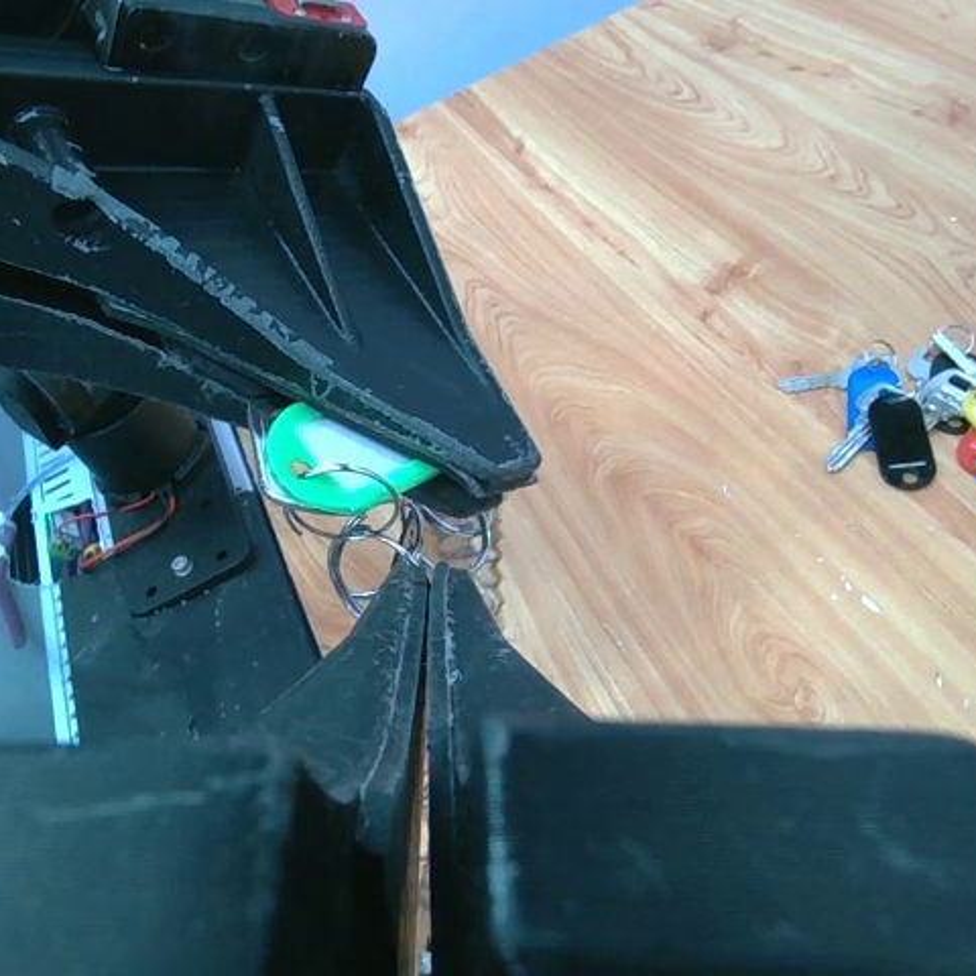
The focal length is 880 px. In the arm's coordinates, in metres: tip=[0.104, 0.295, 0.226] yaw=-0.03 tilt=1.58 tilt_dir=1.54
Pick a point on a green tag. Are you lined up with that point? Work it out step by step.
Green tag: at (308, 442)
Going straight down, the gripper lands at: (578, 913)
Error right in the image ≈ -0.010 m
Error up in the image ≈ 0.018 m
Image right, in the arm's axes = (cos(yaw), sin(yaw)) = (cos(-0.03), sin(-0.03)) = (1.000, -0.030)
Image up, in the arm's axes = (-sin(yaw), cos(yaw)) = (0.030, 1.000)
Move = error right · image right + error up · image up = -0.010 · (1.000, -0.030) + 0.018 · (0.030, 1.000) = (-0.009, 0.018) m
Goal = tip + move = (0.104, 0.295) + (-0.009, 0.018) = (0.095, 0.313) m
Distance to move = √((-0.009)² + 0.018²) = 0.02012 m
Lined up (within 0.02 m)? 0.02012 ≥ 0.02, so no
